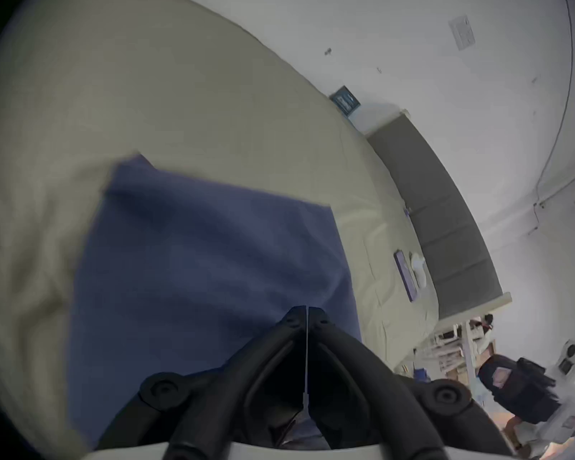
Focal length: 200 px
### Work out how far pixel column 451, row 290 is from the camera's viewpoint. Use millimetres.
I'd say 590mm.

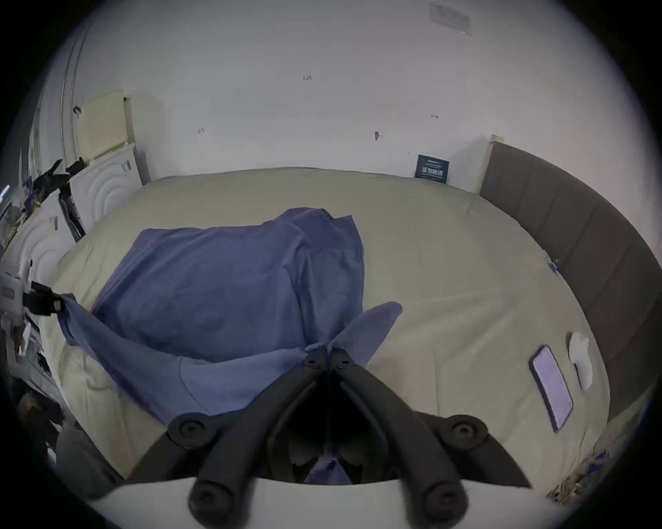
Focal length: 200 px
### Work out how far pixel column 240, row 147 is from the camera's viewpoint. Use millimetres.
I'd say 861mm.

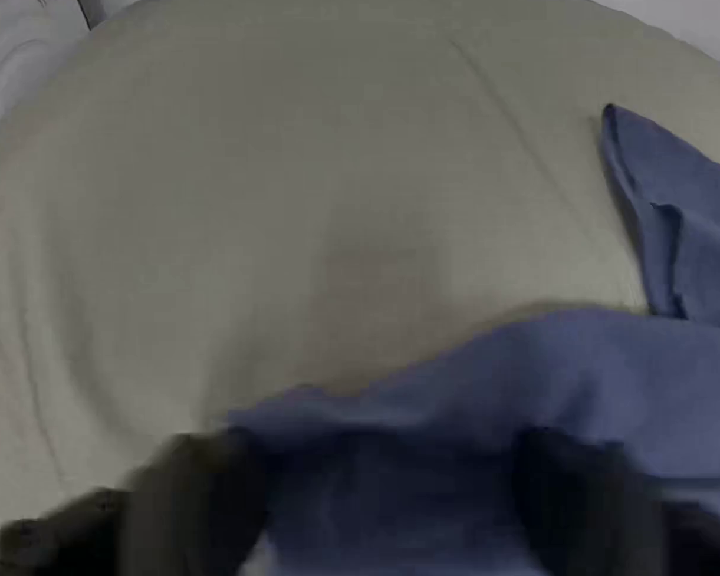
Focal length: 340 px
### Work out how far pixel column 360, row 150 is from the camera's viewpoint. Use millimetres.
I'd say 172mm.

